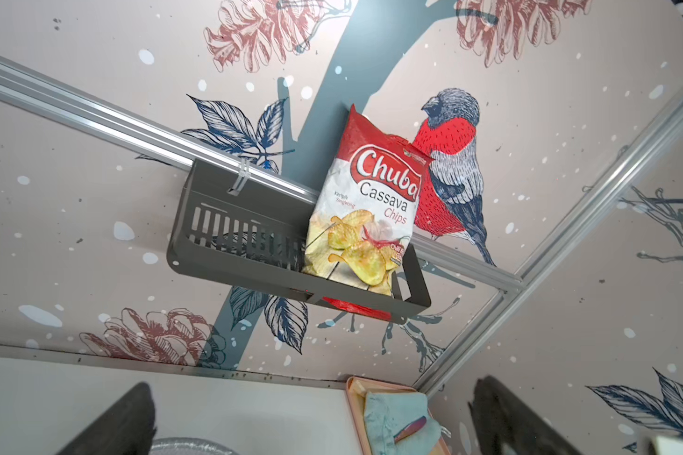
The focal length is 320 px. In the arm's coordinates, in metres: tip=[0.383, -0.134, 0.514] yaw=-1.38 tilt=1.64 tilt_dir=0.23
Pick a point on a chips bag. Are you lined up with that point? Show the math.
Chips bag: pixel (363, 217)
Where the gripper would land if lowered vertically: below the image
Error right in the image: about 0.115 m
Error up in the image: about 0.366 m
Image right, in the arm's axes = (cos(yaw), sin(yaw)) = (cos(-1.38), sin(-1.38)) = (0.190, -0.982)
Image up, in the arm's axes = (-sin(yaw), cos(yaw)) = (0.982, 0.190)
Move = error right * image right + error up * image up = 0.115 * (0.190, -0.982) + 0.366 * (0.982, 0.190) = (0.381, -0.043) m
Goal = tip + move = (0.383, -0.134) + (0.381, -0.043) = (0.764, -0.177) m
Distance to move = sqrt(0.381^2 + (-0.043)^2) = 0.383 m
Lined up (within 0.02 m)? 0.383 >= 0.02, so no
